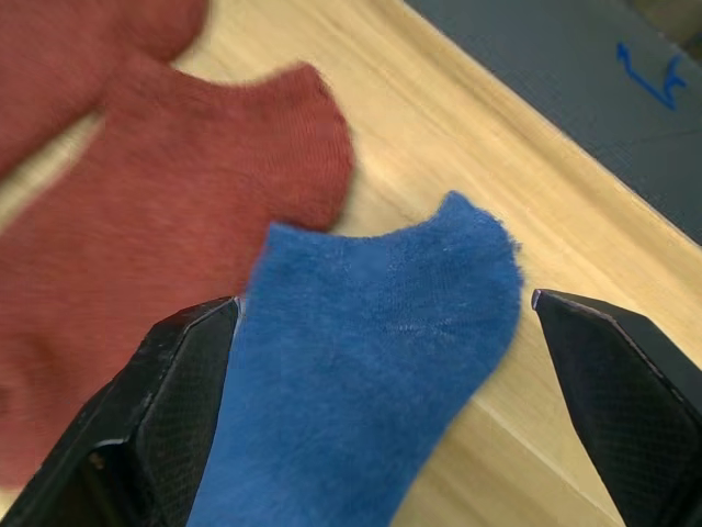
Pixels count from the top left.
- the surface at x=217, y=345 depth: 0.090 m
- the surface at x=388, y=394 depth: 0.157 m
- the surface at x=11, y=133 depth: 0.162 m
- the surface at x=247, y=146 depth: 0.167 m
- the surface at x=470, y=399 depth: 0.159 m
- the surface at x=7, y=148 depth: 0.161 m
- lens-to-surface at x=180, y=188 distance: 0.164 m
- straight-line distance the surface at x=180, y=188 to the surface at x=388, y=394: 0.111 m
